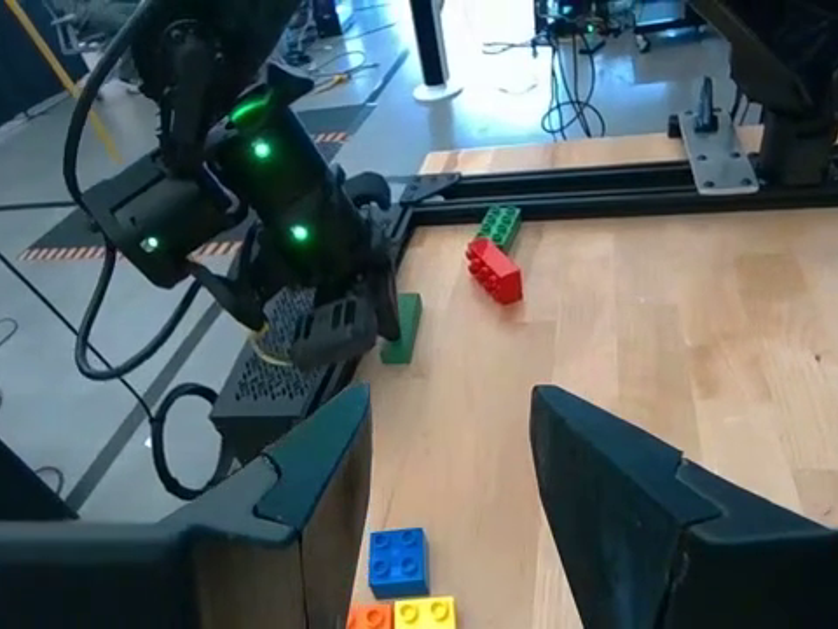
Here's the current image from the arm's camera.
Could you tell me how far to the left or right the green block at (395, 355) is from the fingers?
left 0.017 m

What is the distance that the fingertips are from the red block at (493, 269)?
1) 0.385 m
2) 0.640 m
1) 0.385 m

How far forward, along the gripper's axis, is the green block at (395, 355) from the tips of the jaws?
1) 0.329 m
2) 0.139 m
3) 0.214 m
4) 0.505 m
1) 0.329 m

